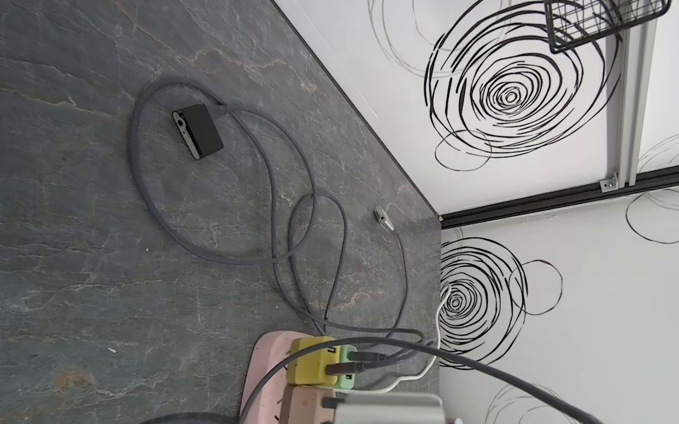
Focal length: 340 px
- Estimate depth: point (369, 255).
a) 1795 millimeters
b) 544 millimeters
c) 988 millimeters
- b) 544 millimeters
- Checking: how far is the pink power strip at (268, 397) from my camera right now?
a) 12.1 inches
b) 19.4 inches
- a) 12.1 inches
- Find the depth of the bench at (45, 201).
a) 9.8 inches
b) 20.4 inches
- a) 9.8 inches
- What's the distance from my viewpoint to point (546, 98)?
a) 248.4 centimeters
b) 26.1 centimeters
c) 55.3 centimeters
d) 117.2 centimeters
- c) 55.3 centimeters
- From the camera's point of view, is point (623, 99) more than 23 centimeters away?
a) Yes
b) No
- a) Yes
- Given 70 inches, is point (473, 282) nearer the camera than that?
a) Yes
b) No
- a) Yes
